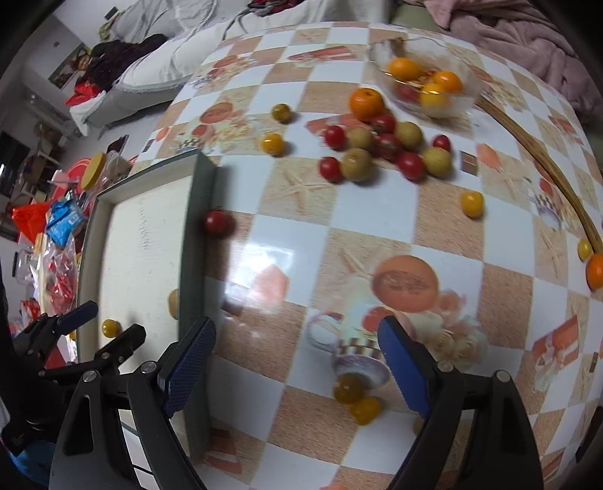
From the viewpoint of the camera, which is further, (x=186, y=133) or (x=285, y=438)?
(x=186, y=133)

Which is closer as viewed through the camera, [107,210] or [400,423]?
[400,423]

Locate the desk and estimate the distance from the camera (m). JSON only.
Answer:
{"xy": [369, 211], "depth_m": 0.174}

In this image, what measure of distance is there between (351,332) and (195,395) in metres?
0.135

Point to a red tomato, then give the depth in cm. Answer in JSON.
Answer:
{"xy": [217, 223], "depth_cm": 19.0}

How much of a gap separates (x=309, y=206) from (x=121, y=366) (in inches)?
11.18

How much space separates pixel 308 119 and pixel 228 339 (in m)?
0.226

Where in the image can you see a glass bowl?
(464, 100)

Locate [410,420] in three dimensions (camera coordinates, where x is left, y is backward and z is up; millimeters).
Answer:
(-87, -128, -124)

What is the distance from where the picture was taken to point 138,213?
0.240 m

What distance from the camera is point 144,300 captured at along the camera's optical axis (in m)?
0.205

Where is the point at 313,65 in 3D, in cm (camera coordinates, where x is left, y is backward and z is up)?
(-2.4, -23.6, 26.2)

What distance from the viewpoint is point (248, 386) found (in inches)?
6.52

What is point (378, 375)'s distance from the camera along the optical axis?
0.144m

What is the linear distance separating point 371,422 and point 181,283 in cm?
18.1

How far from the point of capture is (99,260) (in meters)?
0.242

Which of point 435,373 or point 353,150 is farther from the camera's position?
point 353,150

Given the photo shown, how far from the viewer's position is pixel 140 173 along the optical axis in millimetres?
217

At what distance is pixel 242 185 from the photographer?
8.31 inches

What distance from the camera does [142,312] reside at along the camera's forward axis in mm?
203
